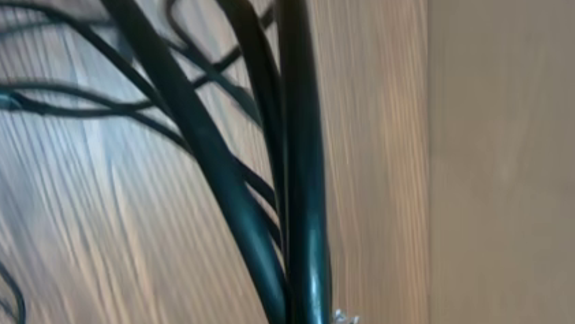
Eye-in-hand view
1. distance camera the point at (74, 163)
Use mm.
355 mm
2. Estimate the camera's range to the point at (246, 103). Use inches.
16 in
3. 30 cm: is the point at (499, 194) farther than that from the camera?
yes
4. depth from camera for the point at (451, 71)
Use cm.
52 cm
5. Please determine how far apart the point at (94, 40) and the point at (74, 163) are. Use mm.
94 mm
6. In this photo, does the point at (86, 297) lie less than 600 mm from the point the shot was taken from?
yes
